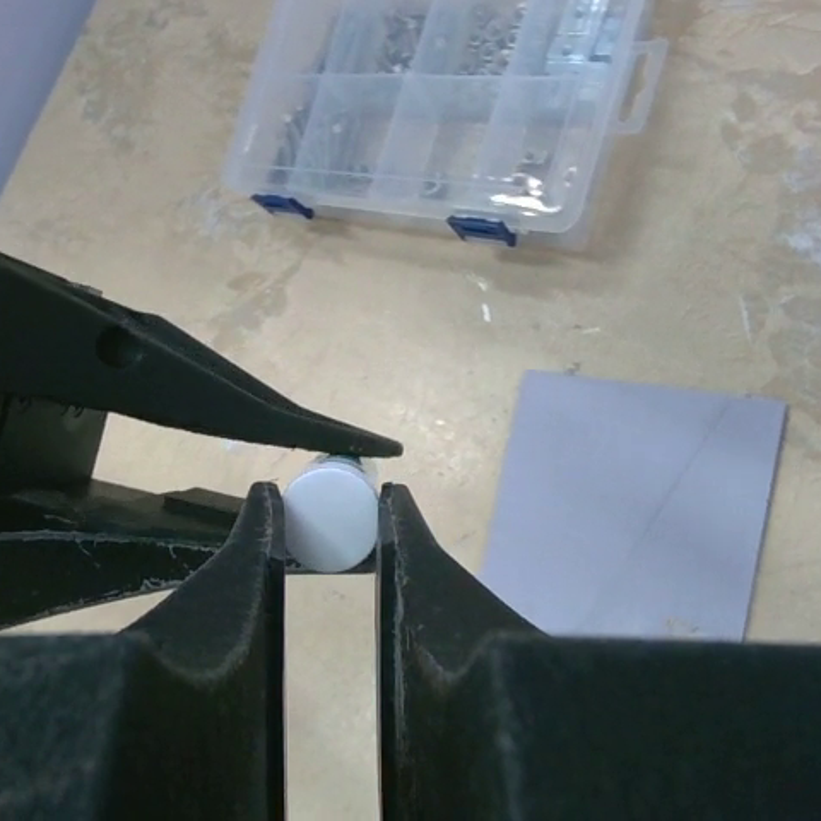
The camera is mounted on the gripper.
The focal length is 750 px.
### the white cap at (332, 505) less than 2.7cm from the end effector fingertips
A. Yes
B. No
A

